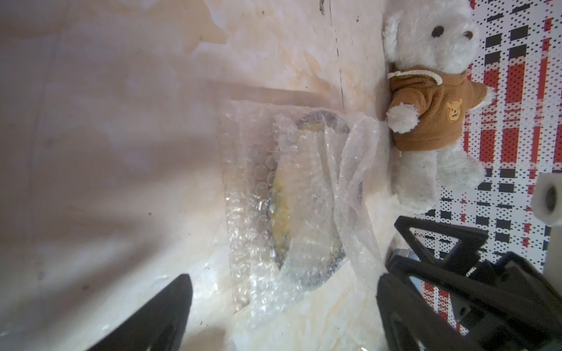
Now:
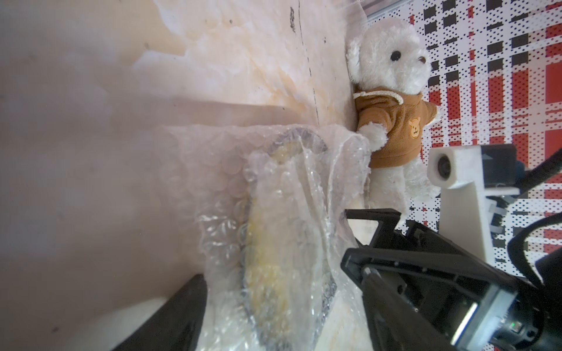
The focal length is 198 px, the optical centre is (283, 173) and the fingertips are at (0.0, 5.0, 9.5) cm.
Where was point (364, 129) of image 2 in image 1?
[394, 110]
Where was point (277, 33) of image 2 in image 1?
[305, 18]
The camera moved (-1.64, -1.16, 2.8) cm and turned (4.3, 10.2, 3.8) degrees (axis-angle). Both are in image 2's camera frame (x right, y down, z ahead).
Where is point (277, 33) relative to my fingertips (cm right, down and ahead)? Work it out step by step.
In image 1: (305, 18)
Lens distortion: small
Without the rotation = (305, 18) rotated by (-4.3, -10.2, -3.8) degrees = (260, 41)
Shift in x = 260 - 277 = -17 px
Pixels from centre = 260 - 283 = -23 px
Depth = (focal length * move right - pixels from centre * move ahead) / shift = (198 * (-1.64) - (-23) * 2.8) / (-17) = (-324.72 - (-64.4)) / (-17) = -260.32 / (-17) = 15.3 cm
Right of the camera: about -0.5 cm
Down from the camera: about -10.2 cm
Offset = (right, down, depth) - fingertips = (-0.5, -10.2, 15.3) - (0.0, 5.0, 9.5) = (-0.5, -15.2, 5.8) cm
Would the fingertips close on that exact spot? no
